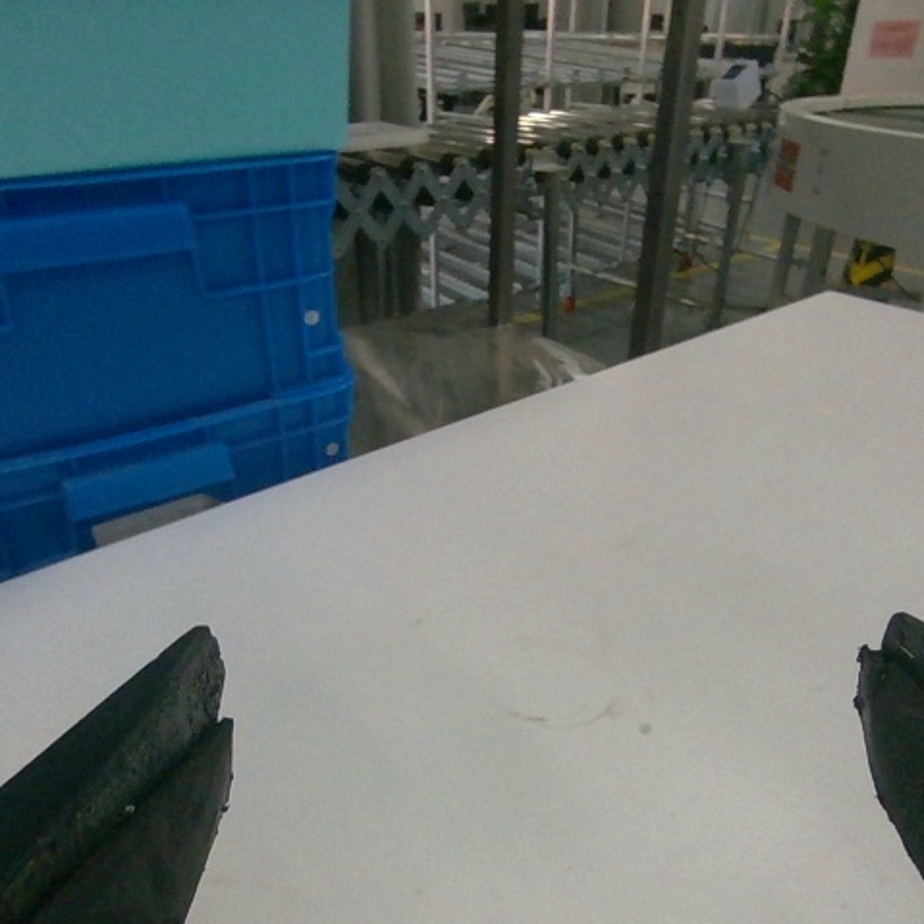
(1) What vertical offset, in the gripper frame, lies between the mint-green bin @ (101, 87) and the gripper's approach axis? No need to be exact.
Solution: up: 4 centimetres
(2) Is the mint-green bin @ (101, 87) sitting left or right of the fingertips?
Solution: left
(3) Is the mint-green bin @ (101, 87) still farther away than 70 centimetres along the line the tool tip is pointing? Write 1 for yes and 0 for no.
Solution: 0
